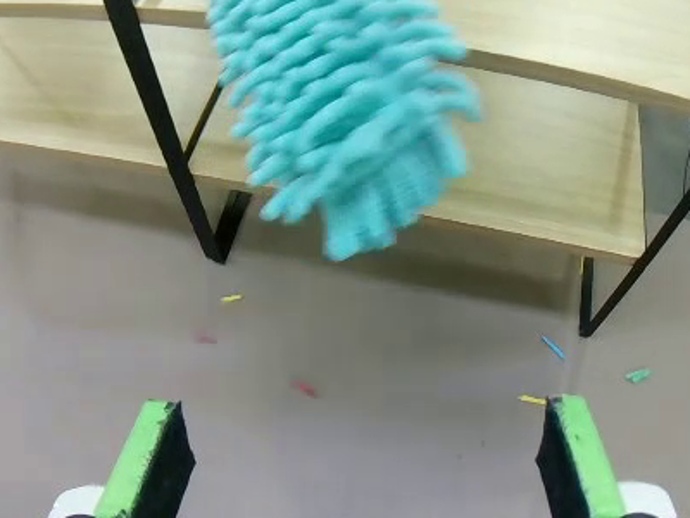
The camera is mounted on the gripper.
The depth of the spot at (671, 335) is 0.610 meters.
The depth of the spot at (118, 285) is 0.652 meters.
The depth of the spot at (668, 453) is 0.550 meters.
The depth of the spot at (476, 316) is 0.628 meters.
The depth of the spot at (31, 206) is 0.704 meters.
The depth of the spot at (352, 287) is 0.646 meters.
